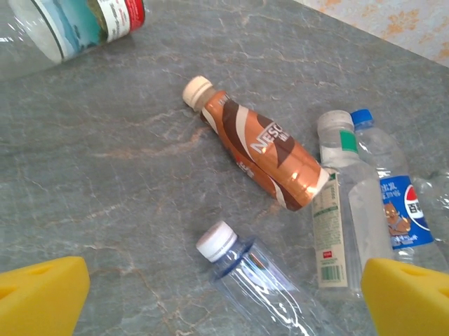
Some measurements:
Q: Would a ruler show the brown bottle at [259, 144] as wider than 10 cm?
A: Nope.
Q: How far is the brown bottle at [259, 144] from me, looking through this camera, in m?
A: Roughly 0.251 m from the viewpoint.
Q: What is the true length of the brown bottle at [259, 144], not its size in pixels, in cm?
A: About 16.3 cm, I think.
